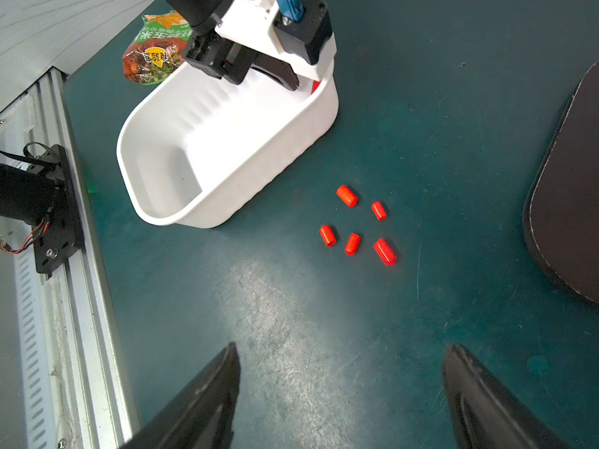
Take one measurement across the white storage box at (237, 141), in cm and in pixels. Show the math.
Physical size ≈ 17.4 cm
Edges: (175, 71), (271, 179)
Size in the image = √((271 − 175)² + (179 − 71)²) = 144 px
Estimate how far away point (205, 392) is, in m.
0.079
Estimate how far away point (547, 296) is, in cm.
21.1
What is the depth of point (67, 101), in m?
0.484
